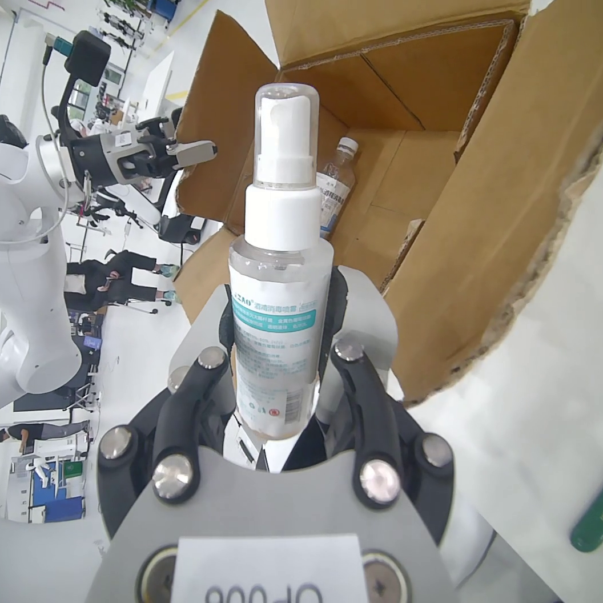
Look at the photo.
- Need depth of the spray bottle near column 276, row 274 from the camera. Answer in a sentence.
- The spray bottle near column 276, row 274 lies at roughly 9.3 cm from the camera.
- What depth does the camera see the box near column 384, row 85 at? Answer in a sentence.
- The box near column 384, row 85 is at a depth of 29.1 cm.
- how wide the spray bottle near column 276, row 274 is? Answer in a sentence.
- The real width of the spray bottle near column 276, row 274 is roughly 3.8 cm.
